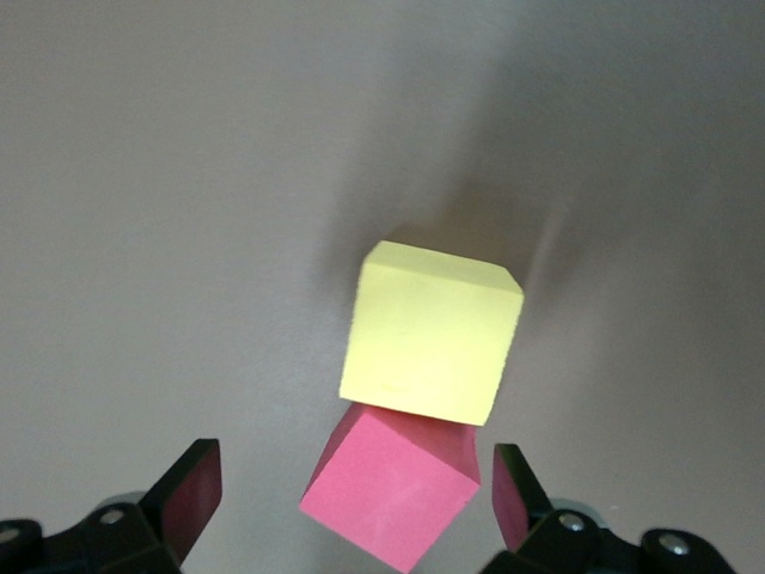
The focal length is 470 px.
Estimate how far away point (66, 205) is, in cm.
25.3
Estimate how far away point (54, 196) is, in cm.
25.3
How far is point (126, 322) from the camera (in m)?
0.27
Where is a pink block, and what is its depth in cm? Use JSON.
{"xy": [397, 472], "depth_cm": 19.9}
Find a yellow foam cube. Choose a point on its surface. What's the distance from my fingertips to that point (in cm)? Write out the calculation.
Where the fingertips would meet: at (357, 467), depth ~ 16.4 cm
Yellow foam cube: at (436, 313), depth ~ 18.1 cm
Forward = object depth - fingertip depth = 18.1 - 16.4 = 1.7 cm
Right of the fingertips ~ 3.0 cm
Down from the fingertips ~ -5.4 cm
Distance = sqrt(forward**2 + right**2 + down**2) = sqrt(1.7**2 + 3.0**2 + (-5.4)**2) = 6.4 cm
